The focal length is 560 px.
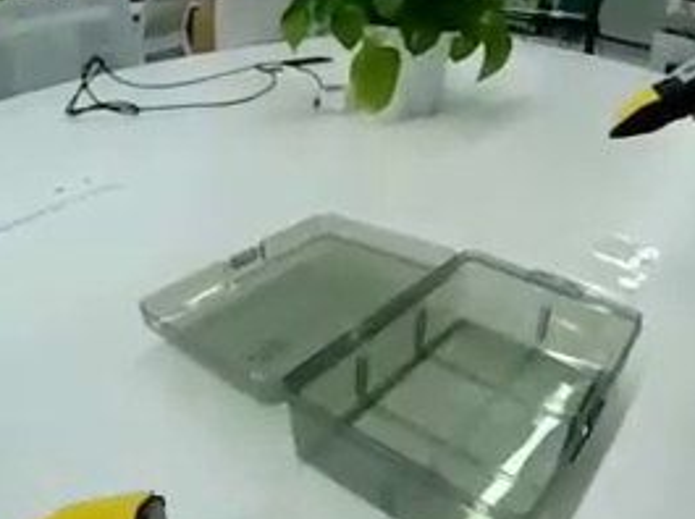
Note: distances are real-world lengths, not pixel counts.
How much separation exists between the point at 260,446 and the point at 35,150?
0.574 meters

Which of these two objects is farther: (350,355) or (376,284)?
(376,284)

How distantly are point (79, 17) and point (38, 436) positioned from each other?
3.583ft

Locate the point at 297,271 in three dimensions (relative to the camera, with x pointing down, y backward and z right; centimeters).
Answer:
(0.7, -35.0, -3.2)

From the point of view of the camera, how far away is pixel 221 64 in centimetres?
109.7

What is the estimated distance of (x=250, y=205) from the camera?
1.602ft

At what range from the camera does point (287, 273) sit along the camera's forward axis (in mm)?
347

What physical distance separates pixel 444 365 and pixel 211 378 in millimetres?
131

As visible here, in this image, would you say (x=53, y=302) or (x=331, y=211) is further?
(x=331, y=211)

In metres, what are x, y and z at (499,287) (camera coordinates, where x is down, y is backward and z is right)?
(0.016, -0.319, 0.090)

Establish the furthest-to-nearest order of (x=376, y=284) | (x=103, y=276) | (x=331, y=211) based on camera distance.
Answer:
(x=331, y=211)
(x=103, y=276)
(x=376, y=284)

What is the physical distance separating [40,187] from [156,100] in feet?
1.151

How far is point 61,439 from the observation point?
247mm

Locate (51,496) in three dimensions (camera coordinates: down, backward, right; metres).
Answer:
(0.108, -0.216, -0.145)

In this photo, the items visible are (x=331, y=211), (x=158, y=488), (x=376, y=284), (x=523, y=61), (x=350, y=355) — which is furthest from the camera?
(x=523, y=61)

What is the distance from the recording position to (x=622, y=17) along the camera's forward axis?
4739mm

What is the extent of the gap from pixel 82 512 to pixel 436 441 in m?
0.193

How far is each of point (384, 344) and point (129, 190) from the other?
1.151ft

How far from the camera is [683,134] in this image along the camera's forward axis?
0.823 m

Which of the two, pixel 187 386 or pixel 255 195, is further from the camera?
pixel 255 195

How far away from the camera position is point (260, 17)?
1.490 m

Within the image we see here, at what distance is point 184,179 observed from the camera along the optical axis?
1.768 ft

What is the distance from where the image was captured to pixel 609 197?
53.6 cm
